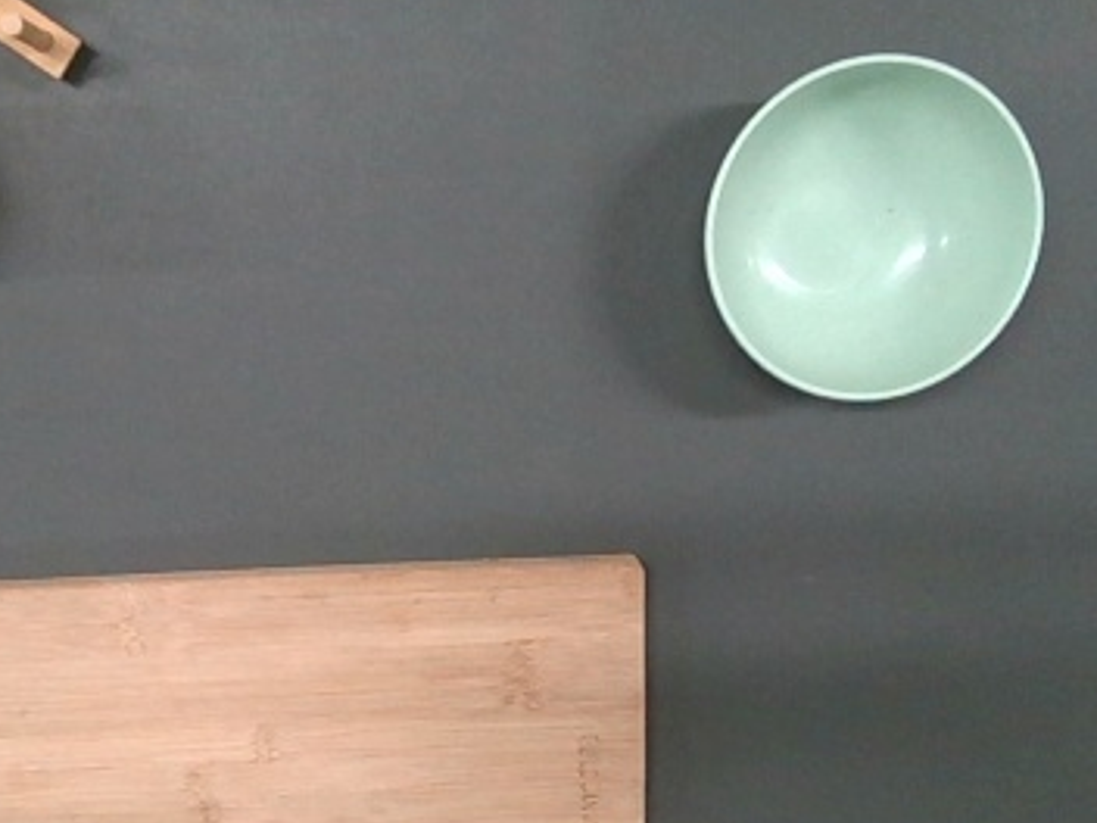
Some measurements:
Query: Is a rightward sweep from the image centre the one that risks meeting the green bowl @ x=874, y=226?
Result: Yes
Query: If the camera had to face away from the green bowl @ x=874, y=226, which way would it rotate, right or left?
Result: Left
